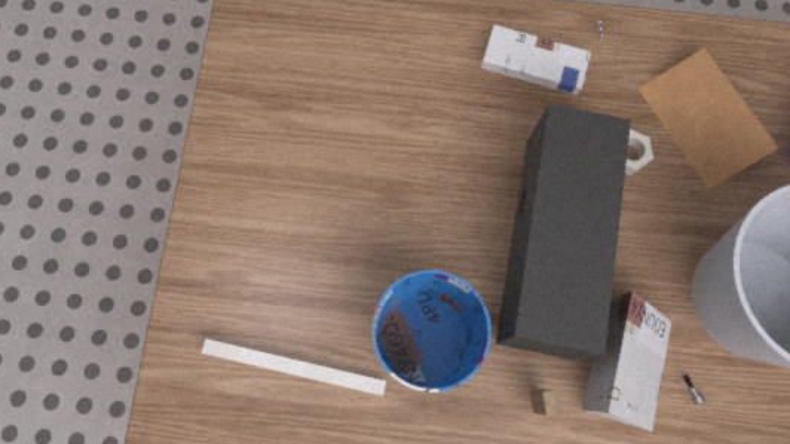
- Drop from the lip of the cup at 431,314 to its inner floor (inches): 4
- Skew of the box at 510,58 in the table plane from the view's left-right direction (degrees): 17
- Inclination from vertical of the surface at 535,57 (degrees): 90
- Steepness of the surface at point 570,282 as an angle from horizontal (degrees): 0
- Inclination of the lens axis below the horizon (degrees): 77
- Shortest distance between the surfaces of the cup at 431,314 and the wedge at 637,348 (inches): 4
